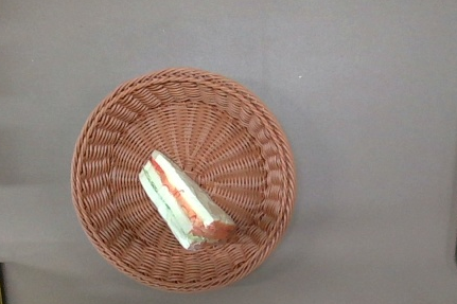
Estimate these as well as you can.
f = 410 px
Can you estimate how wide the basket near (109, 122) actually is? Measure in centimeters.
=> ~28.9 cm
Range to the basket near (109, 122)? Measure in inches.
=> ~21.3 in
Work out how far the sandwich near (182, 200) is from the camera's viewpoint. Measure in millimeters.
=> ~500 mm
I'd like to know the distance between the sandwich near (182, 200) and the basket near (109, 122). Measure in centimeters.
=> ~15.2 cm
